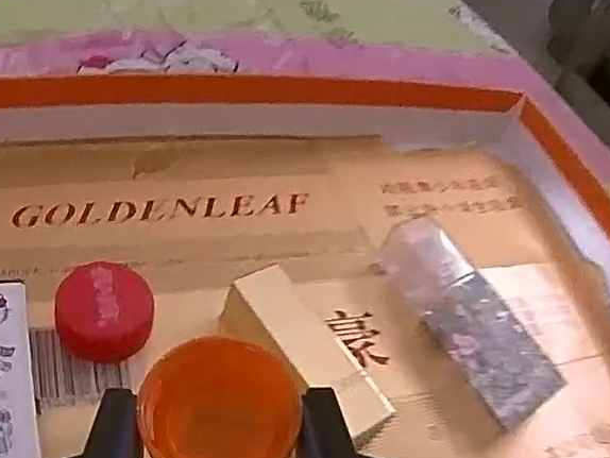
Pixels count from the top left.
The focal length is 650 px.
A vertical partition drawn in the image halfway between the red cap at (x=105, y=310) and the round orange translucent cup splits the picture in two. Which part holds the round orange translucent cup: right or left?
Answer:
right
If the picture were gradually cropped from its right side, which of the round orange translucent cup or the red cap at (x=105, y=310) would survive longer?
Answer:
the red cap
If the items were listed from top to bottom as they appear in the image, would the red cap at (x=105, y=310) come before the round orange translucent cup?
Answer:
yes
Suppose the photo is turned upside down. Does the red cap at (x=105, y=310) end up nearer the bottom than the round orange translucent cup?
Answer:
yes
